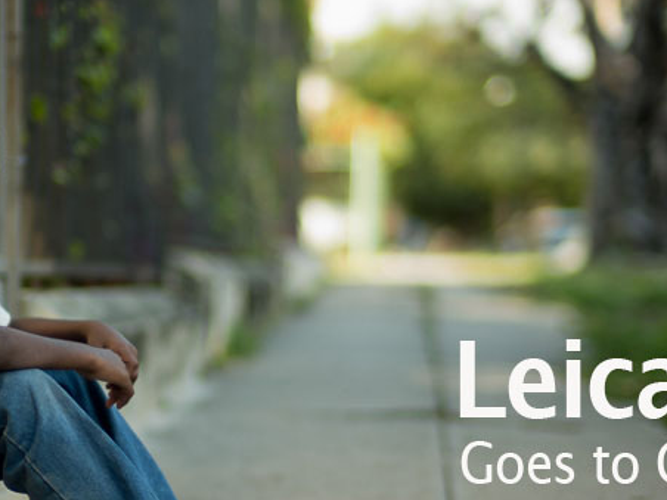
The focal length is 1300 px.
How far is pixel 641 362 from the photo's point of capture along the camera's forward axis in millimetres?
8147

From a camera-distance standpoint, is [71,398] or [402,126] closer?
[71,398]

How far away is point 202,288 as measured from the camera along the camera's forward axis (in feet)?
27.1

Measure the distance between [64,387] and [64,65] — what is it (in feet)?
9.04

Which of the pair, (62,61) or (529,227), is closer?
(62,61)

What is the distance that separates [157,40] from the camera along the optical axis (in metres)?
7.51

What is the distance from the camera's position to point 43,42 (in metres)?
5.14

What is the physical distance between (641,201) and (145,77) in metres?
13.2

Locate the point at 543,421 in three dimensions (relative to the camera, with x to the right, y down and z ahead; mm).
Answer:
(1020, 833, 6350)

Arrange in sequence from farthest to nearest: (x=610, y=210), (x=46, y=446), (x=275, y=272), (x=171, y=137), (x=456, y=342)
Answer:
(x=610, y=210) > (x=275, y=272) > (x=456, y=342) > (x=171, y=137) > (x=46, y=446)

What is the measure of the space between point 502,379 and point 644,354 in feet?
3.78

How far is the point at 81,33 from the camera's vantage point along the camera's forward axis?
19.0 ft

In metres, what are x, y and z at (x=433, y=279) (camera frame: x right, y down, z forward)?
(1.49, 0.45, 19.63)

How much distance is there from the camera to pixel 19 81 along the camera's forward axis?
451cm

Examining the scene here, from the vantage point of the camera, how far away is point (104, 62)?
6098 millimetres

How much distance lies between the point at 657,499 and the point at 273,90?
9.28 meters

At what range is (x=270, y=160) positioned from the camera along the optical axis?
13232 mm

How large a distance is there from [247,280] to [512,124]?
26.9 m

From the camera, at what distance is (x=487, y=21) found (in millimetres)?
23512

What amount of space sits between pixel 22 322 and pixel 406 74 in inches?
1854

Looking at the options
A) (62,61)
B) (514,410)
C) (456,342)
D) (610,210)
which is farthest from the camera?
(610,210)

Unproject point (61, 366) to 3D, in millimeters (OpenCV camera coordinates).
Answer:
(-602, 258, 2848)
